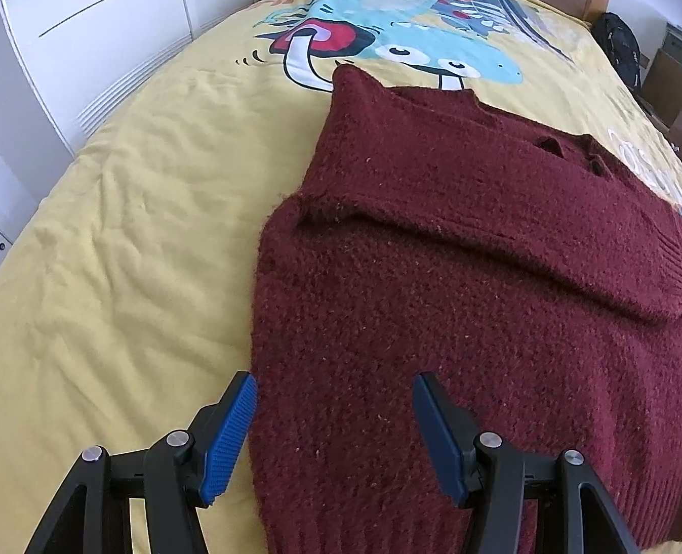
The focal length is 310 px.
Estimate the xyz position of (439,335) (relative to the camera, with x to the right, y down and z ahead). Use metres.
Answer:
(0.055, 0.032, 0.166)

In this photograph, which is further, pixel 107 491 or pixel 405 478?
pixel 405 478

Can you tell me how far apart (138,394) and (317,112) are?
0.292 meters

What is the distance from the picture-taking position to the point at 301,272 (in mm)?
182

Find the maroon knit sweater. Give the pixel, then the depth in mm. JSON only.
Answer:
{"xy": [457, 309], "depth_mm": 173}

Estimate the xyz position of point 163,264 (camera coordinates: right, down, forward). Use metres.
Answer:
(-0.129, -0.011, 0.201)

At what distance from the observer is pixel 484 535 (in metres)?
0.039

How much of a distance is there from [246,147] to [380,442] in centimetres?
25.8

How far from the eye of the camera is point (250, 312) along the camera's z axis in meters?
0.180

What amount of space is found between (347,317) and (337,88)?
20.9cm

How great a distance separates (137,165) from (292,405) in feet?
0.958

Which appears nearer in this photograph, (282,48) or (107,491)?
(107,491)

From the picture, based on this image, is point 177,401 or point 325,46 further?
point 325,46

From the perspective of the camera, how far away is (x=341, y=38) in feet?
1.345

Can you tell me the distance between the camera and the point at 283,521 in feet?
0.389

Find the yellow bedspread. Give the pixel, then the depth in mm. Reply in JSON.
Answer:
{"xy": [117, 238], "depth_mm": 219}

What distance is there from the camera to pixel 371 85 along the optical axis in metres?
0.244

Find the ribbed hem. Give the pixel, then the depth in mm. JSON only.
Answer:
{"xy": [380, 551], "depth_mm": 115}

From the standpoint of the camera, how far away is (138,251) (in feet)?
0.687

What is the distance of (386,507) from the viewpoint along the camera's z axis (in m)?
0.127
